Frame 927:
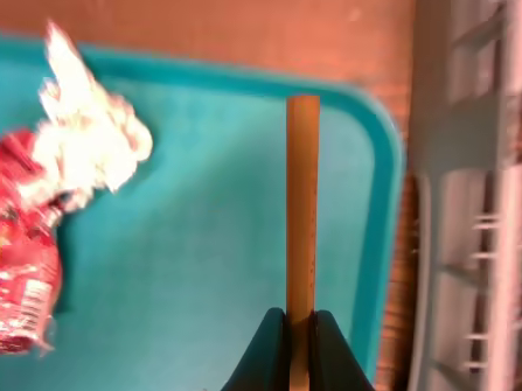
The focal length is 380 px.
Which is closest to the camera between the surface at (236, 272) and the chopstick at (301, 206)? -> The chopstick at (301, 206).
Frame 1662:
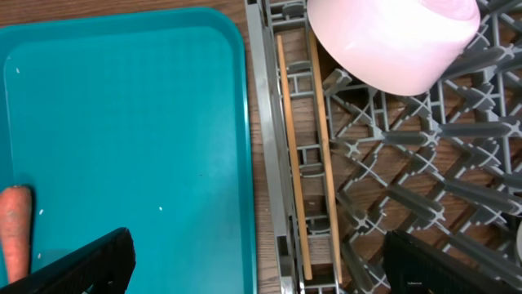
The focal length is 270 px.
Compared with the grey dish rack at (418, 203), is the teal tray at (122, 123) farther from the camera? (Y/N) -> Y.
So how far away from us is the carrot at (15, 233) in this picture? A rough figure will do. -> 293 millimetres.
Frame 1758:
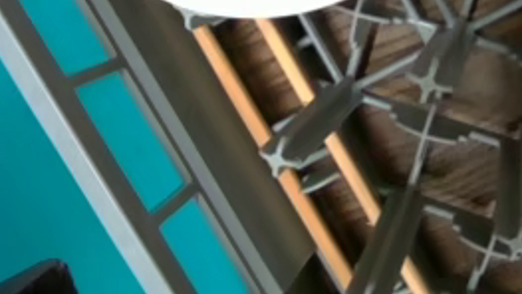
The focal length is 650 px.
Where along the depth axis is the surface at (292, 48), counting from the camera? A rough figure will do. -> 255 millimetres.
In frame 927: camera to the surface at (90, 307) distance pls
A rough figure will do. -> 257 millimetres.
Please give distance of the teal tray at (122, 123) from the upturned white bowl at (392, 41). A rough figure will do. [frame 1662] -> 274 millimetres.
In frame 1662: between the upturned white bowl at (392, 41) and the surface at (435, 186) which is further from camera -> The surface at (435, 186).
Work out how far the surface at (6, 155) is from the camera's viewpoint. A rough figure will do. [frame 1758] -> 363 millimetres.
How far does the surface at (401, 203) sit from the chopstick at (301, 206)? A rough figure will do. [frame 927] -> 177 millimetres.
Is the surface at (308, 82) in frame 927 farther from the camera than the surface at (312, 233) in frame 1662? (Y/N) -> N.
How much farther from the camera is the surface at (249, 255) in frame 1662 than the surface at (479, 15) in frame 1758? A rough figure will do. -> 43 millimetres.
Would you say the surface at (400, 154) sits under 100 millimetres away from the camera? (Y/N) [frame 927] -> N.
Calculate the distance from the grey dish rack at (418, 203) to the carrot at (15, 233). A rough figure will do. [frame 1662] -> 407 millimetres.
